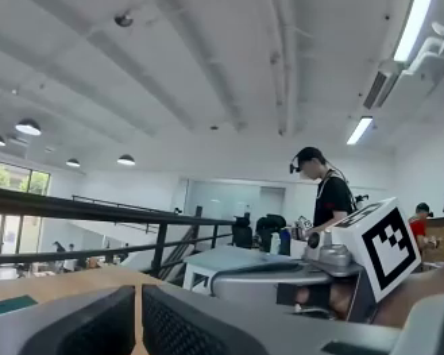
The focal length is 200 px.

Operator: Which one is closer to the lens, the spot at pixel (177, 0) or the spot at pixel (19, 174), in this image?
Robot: the spot at pixel (177, 0)
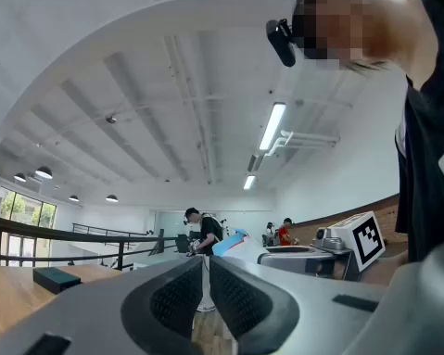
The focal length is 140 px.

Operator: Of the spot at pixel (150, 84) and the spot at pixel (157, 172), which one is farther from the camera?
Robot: the spot at pixel (157, 172)
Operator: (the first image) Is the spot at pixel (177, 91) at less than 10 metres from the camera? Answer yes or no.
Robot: yes
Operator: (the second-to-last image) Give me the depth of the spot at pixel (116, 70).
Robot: approx. 3.54 metres
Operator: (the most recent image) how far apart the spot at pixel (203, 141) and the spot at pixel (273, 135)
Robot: approx. 1.71 metres
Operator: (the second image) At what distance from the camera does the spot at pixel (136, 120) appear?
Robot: approx. 3.10 metres
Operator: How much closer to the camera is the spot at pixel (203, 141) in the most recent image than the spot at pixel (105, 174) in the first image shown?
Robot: 3.06 metres
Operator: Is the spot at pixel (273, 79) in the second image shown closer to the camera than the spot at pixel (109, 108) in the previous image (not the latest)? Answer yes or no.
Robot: yes
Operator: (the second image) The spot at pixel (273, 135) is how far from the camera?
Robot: approx. 2.59 metres
